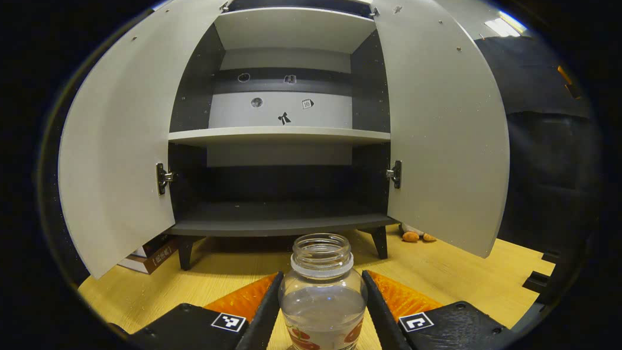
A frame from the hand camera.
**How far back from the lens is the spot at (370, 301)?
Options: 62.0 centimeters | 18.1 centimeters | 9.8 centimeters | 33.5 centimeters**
9.8 centimeters

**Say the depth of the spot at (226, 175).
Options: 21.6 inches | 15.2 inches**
21.6 inches

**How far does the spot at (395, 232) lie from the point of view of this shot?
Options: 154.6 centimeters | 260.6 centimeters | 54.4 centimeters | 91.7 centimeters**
54.4 centimeters

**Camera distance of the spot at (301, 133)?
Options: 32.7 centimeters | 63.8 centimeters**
32.7 centimeters

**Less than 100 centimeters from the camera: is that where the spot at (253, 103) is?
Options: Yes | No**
Yes

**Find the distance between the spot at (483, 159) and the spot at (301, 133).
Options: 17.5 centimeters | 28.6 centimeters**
28.6 centimeters

